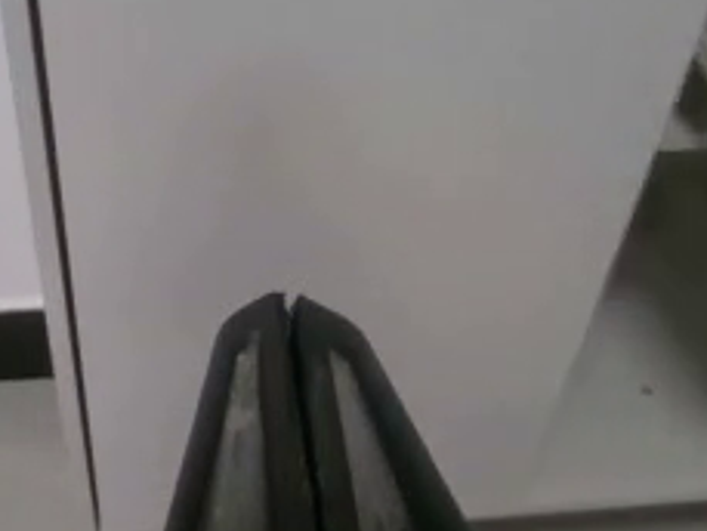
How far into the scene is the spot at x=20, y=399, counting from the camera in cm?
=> 64.4 cm
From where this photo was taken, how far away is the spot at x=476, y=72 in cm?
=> 33.5 cm
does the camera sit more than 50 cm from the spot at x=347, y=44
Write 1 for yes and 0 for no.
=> 0
